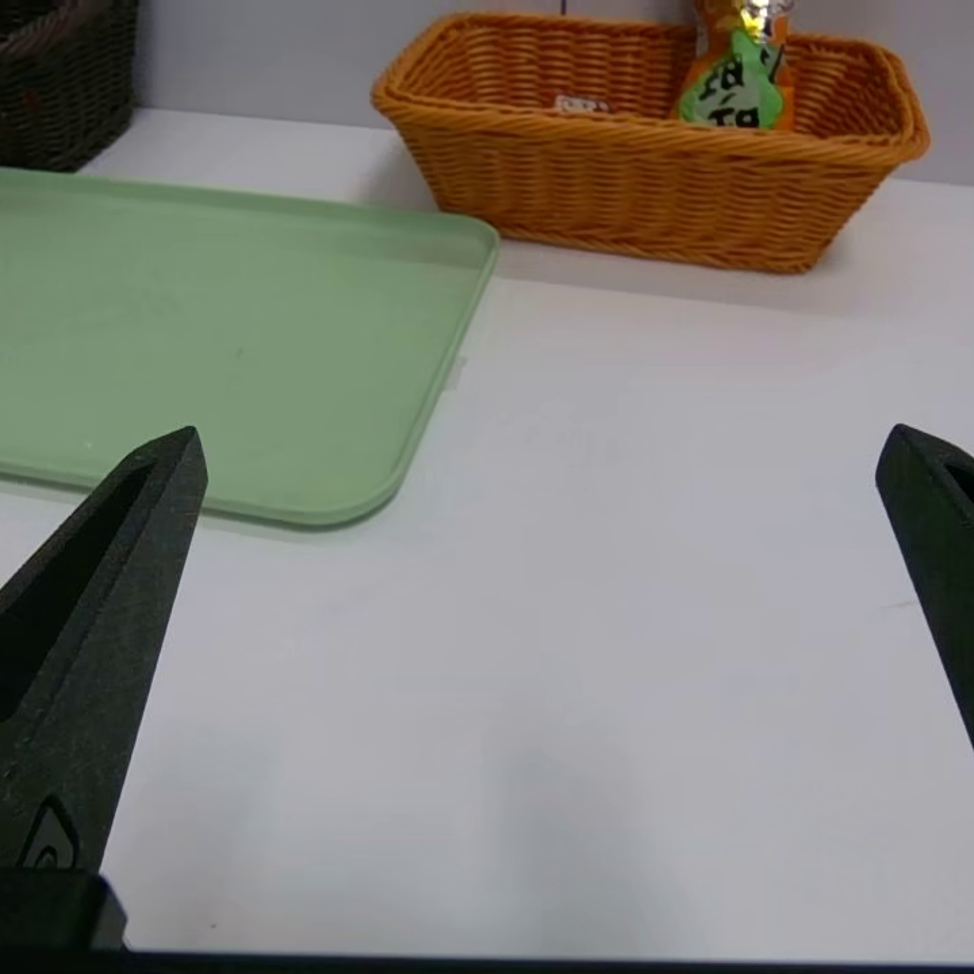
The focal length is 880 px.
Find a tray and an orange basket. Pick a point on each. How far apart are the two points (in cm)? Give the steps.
Tray: at (43, 315), depth: about 46.6 cm
Orange basket: at (621, 180), depth: about 47.8 cm
Offset across the image: about 31.9 cm
Depth offset = 47.8 - 46.6 = 1.2 cm
Straight-line distance = sqrt(offset across the image^2 + depth offset^2) = sqrt(31.9^2 + 1.2^2) = 31.9 cm
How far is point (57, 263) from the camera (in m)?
0.51
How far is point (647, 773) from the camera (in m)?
0.27
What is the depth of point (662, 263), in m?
0.52
